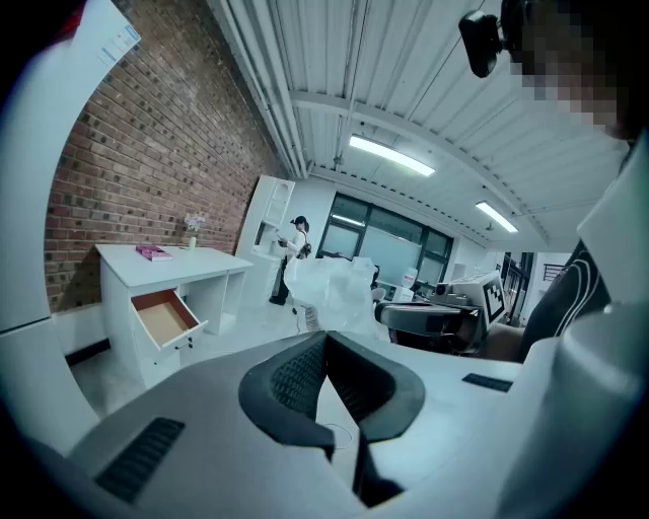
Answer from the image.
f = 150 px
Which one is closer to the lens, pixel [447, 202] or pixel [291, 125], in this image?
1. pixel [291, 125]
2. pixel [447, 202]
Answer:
1.
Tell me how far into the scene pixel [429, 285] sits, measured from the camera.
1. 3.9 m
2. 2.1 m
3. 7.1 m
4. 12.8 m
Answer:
1.
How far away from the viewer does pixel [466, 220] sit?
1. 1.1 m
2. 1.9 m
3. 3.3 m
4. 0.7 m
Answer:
3.
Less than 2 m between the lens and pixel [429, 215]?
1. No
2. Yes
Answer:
1.
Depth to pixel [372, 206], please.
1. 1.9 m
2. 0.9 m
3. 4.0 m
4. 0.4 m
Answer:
3.
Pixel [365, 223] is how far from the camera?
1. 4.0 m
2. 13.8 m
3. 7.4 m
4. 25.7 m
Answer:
1.
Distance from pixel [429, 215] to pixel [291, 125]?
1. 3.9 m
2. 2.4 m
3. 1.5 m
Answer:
1.
